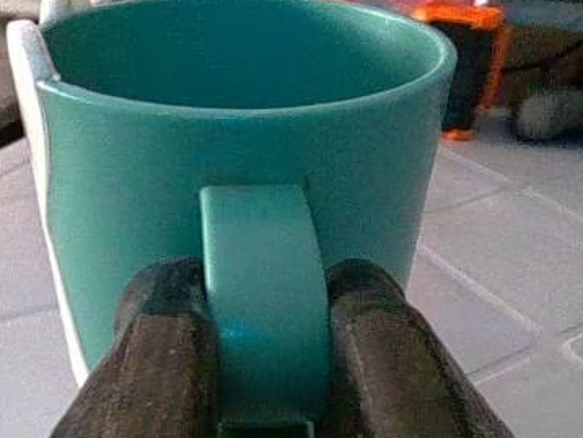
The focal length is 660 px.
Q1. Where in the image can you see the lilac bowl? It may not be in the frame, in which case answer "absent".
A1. absent

